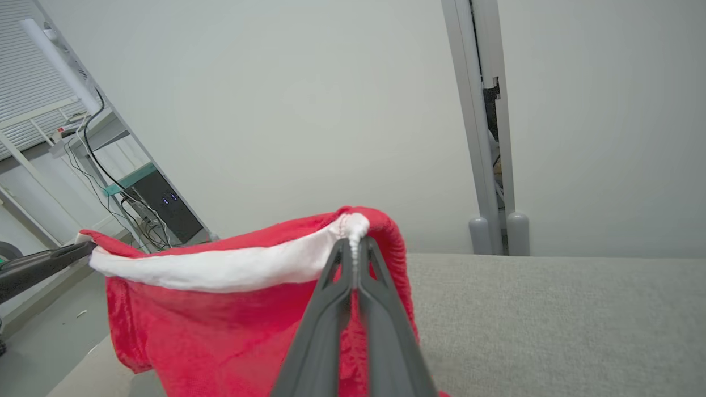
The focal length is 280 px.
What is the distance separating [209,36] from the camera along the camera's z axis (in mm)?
617

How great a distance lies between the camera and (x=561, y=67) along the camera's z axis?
0.418m

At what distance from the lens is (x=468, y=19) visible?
439 millimetres

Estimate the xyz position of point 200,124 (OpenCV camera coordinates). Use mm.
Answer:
(-421, -203, 770)

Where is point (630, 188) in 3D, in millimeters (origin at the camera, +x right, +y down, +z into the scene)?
(460, -17, 451)

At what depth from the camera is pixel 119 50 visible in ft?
2.381

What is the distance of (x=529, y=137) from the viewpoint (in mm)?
483

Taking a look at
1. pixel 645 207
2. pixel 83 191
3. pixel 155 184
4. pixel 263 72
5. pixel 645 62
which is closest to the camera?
pixel 645 62

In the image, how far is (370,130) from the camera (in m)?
0.591

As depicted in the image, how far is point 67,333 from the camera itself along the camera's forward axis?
133.5 centimetres

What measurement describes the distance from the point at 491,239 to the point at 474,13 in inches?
16.48

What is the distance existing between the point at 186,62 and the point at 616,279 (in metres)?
0.875

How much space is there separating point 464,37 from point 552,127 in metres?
0.205

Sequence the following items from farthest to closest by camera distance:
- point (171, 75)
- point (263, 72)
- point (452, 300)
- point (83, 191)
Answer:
point (83, 191) > point (171, 75) > point (263, 72) > point (452, 300)

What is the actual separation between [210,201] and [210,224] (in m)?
0.131

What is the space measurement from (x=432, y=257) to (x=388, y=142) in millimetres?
294

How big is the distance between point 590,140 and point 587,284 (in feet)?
0.988

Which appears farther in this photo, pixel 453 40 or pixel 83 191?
pixel 83 191

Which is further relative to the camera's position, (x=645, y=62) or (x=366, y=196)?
(x=366, y=196)

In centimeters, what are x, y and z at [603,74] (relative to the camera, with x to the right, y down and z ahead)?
(35.6, -17.7, 39.9)

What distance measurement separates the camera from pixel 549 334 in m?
0.222

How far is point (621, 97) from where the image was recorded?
0.401m
